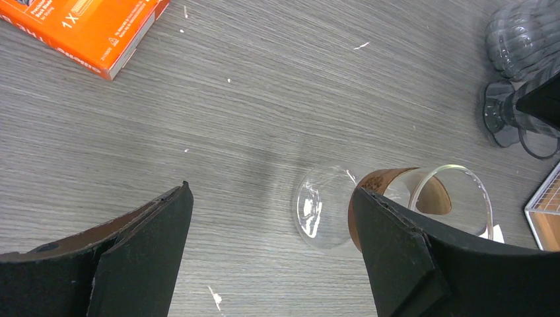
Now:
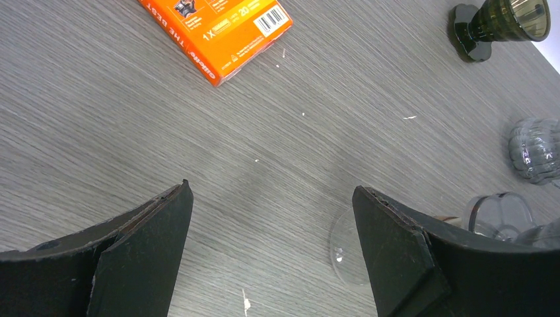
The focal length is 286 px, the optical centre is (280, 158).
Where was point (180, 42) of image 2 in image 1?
[39, 39]
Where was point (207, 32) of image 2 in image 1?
[65, 17]
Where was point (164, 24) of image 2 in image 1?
[9, 21]
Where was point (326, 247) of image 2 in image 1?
[290, 218]
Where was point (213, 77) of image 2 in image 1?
[99, 71]
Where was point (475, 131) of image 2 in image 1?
[443, 40]
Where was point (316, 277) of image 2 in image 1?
[287, 250]
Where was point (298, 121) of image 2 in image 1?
[224, 91]
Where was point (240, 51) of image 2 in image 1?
[119, 30]
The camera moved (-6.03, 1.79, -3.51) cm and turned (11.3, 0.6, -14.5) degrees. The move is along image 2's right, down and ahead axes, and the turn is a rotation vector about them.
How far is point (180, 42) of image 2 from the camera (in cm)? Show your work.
In image 1: (39, 39)
Lens distortion: small
Without the rotation = (39, 39) rotated by (-11.3, -0.6, 14.5) degrees = (81, 48)
Disparity in x = 81 - 180 = -99 px
Pixels from centre = 81 - 280 = -199 px
Depth = (focal length · move right - pixels from centre · move ahead) / disparity = (286 · (-6.03) - (-199) · (-3.51)) / (-99) = (-1724.58 - 698.49) / (-99) = -2423.07 / (-99) = 24.5 cm
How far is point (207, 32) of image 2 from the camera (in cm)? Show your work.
In image 1: (65, 17)
Lens distortion: small
Without the rotation = (65, 17) rotated by (-11.3, -0.6, 14.5) degrees = (112, 36)
Disparity in x = 112 - 207 = -95 px
Pixels from centre = 112 - 280 = -168 px
Depth = (focal length · move right - pixels from centre · move ahead) / disparity = (286 · (-6.03) - (-168) · (-3.51)) / (-95) = (-1724.58 - 589.68) / (-95) = -2314.26 / (-95) = 24.4 cm
